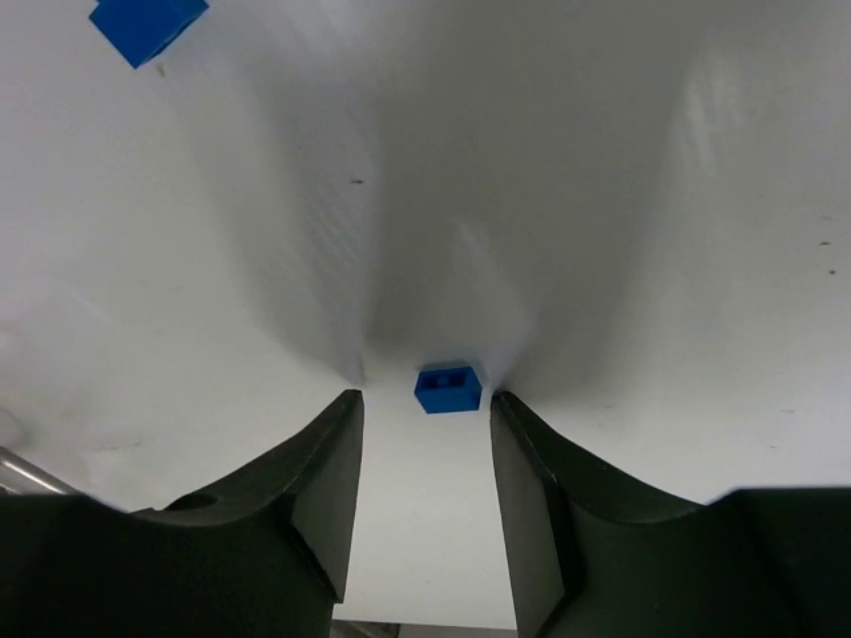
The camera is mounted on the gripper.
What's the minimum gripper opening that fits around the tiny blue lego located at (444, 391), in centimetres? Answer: around 1.1cm
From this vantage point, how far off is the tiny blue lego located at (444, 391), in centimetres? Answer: around 13.9cm
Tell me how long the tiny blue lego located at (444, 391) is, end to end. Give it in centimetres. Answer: around 1.7cm
